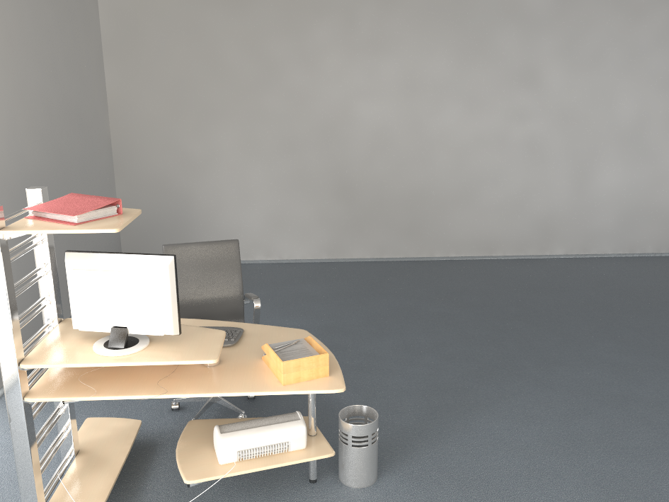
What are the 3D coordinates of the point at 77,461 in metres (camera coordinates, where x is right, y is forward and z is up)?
(-1.34, 3.28, -1.10)

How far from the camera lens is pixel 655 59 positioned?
697 cm

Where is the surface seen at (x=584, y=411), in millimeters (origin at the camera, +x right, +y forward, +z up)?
(1603, 4021, -1026)

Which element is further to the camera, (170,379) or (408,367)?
(408,367)

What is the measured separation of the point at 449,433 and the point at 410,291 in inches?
104

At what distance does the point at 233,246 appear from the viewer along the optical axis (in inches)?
161

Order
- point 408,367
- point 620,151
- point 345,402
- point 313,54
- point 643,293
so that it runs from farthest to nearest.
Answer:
point 620,151 > point 313,54 > point 643,293 > point 408,367 > point 345,402

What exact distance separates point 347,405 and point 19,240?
2.68 metres

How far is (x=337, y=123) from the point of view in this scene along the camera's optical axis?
6971 mm

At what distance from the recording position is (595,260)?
7.39 meters

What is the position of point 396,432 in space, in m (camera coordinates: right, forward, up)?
(0.37, 3.79, -1.09)

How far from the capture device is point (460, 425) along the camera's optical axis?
3.86 meters

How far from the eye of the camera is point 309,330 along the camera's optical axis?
534 cm

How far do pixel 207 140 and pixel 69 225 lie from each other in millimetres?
4503

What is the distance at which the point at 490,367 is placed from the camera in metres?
4.64

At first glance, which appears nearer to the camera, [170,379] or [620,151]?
[170,379]

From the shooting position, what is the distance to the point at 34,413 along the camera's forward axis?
2908 millimetres

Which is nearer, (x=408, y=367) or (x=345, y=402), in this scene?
(x=345, y=402)

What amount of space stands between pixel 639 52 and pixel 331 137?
3540 mm

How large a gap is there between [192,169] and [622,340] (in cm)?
467

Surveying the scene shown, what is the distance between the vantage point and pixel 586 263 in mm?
7277

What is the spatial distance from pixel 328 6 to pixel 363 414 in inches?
188

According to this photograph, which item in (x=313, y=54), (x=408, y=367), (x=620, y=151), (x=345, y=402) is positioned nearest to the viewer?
(x=345, y=402)
